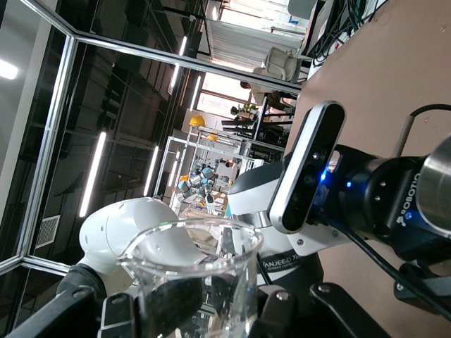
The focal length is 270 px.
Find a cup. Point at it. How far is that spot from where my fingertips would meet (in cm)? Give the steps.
Where the fingertips would meet: pixel (209, 269), depth ≈ 16.4 cm
Cup: pixel (193, 267), depth ≈ 10.1 cm
Forward = object depth − fingertip depth = 10.1 − 16.4 = -6.3 cm
Right of the fingertips ≈ -0.2 cm
Down from the fingertips ≈ -2.4 cm
Distance = √(forward² + right² + down²) = √((-6.3)² + (-0.2)² + (-2.4)²) = 6.7 cm
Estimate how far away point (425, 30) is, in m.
0.44
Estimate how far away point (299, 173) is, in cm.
17.2
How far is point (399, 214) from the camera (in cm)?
16.9
